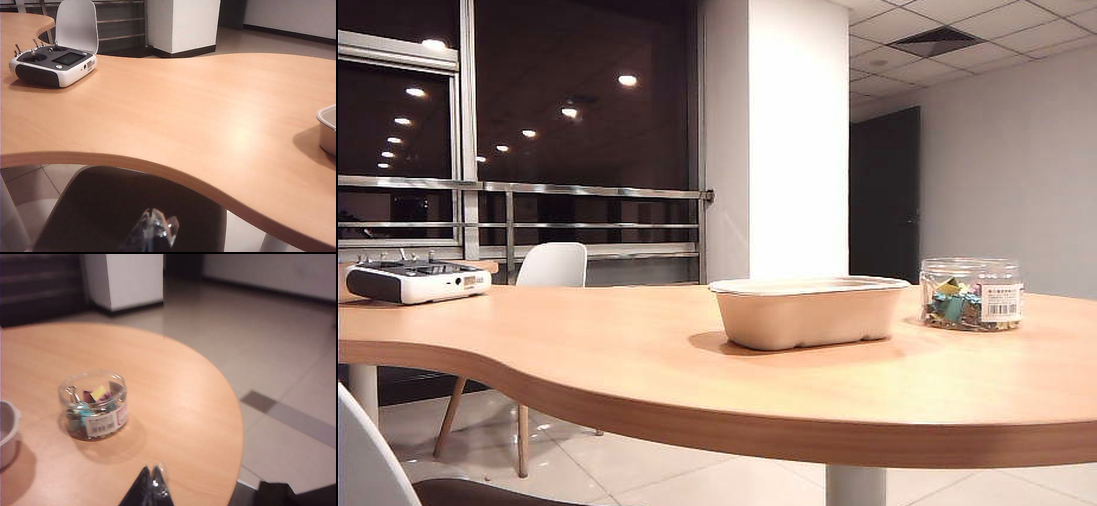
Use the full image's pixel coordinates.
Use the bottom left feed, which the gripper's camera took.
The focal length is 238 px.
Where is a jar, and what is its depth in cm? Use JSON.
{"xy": [95, 405], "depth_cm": 33.7}
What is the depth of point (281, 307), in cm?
383.9
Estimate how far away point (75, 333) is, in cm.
70.5
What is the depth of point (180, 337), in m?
2.699
